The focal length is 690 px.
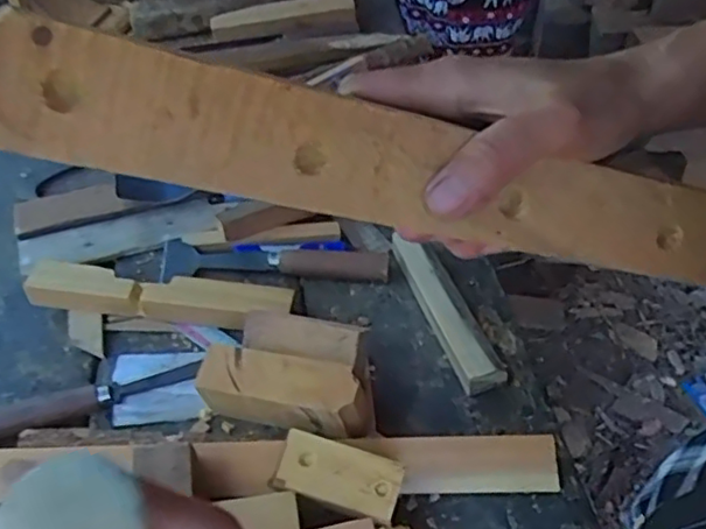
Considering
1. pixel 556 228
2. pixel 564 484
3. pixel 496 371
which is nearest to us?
pixel 556 228

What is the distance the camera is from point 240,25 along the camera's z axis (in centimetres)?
113.4

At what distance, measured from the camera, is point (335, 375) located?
1.980 feet

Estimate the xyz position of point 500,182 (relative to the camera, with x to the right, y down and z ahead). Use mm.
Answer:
(54, -30, 262)

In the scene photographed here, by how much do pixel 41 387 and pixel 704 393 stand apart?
1205 millimetres

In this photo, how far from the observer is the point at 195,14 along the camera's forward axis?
1.14 metres

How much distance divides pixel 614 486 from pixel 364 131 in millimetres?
1173

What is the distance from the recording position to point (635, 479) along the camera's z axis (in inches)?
48.83

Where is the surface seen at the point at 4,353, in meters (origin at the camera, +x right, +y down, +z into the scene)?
(-0.375, 0.096, 0.726)

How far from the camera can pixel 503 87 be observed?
27.8 centimetres

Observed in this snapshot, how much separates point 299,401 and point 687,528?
0.30 meters

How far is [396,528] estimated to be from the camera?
56.6 cm

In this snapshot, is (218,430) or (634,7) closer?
(218,430)

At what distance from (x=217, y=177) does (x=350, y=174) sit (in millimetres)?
50

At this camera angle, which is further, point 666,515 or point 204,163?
point 666,515

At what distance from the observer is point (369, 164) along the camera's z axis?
25.8cm

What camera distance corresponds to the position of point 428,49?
110.4cm

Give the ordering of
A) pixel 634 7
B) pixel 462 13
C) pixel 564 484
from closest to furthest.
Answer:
1. pixel 564 484
2. pixel 462 13
3. pixel 634 7

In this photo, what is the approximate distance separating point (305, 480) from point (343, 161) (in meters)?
0.38

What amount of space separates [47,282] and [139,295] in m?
0.10

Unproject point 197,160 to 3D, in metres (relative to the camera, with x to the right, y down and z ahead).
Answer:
(-0.053, -0.035, 0.234)

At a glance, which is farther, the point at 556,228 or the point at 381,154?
the point at 556,228

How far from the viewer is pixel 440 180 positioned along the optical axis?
0.868ft
